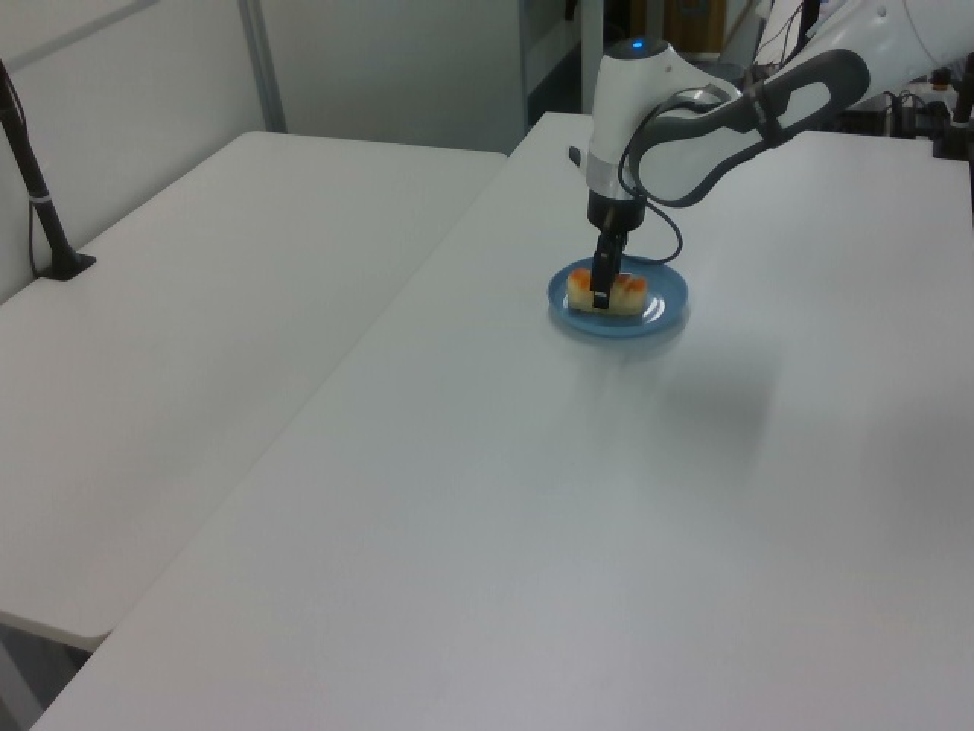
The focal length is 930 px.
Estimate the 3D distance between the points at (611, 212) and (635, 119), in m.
0.13
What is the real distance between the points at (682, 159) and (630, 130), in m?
0.12
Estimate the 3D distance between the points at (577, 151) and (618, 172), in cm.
8.6
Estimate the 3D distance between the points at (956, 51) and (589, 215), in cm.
46.2
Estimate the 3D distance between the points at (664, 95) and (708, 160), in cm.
13.0
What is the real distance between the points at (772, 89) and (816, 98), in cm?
4.3
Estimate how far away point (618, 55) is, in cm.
104.7
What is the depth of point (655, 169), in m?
1.00
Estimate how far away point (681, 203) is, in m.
1.03
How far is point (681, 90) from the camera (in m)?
1.05
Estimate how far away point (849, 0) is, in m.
0.91
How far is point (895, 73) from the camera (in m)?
0.90
